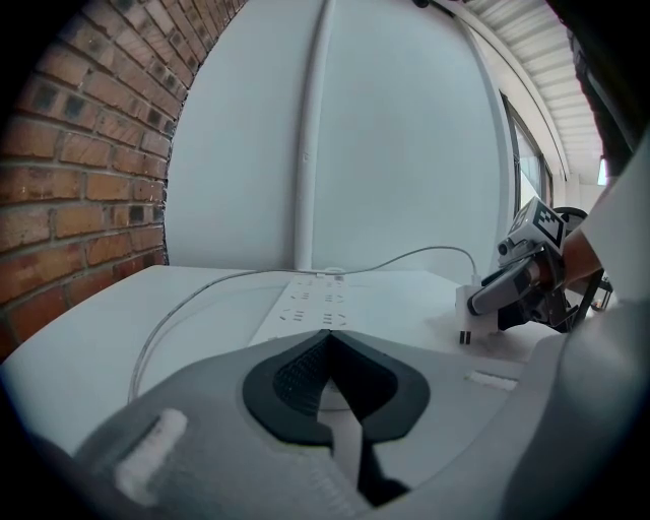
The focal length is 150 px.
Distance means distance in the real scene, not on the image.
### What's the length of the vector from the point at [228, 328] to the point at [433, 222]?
Roughly 57.0cm.

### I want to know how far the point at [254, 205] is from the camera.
It's 34.4cm away.

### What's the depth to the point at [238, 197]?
About 33.3cm.

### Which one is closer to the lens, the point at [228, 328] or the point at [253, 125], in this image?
the point at [228, 328]

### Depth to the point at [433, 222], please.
About 43.3cm.

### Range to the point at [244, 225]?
35.1cm from the camera.

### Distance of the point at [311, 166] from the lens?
About 32.1cm from the camera.

